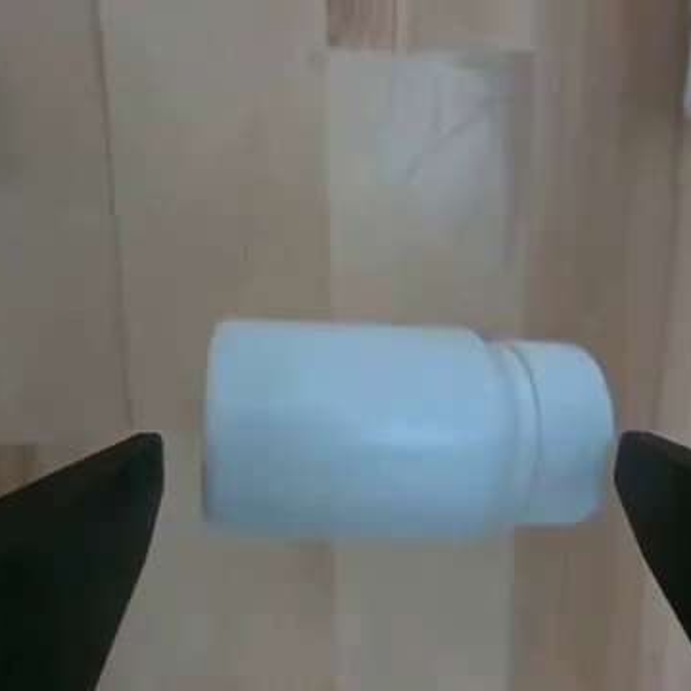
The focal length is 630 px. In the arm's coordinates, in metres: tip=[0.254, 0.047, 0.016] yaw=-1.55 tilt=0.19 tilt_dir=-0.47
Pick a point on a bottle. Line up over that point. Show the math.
Bottle: pixel (392, 430)
Going straight down, the gripper lands at: (393, 454)
Offset right in the image: about -0.002 m
Offset up in the image: about 0.008 m
Image right, in the arm's axes = (cos(yaw), sin(yaw)) = (cos(-1.55), sin(-1.55)) = (0.021, -1.000)
Image up, in the arm's axes = (-sin(yaw), cos(yaw)) = (1.000, 0.021)
Move = offset right * image right + offset up * image up = -0.002 * (0.021, -1.000) + 0.008 * (1.000, 0.021) = (0.008, 0.002) m
Target = tip + move = (0.254, 0.047) + (0.008, 0.002) = (0.262, 0.049) m
Length of the move = sqrt(0.008^2 + 0.002^2) = 0.008 m
Lined up already (within 0.02 m)? 0.008 < 0.02, so yes
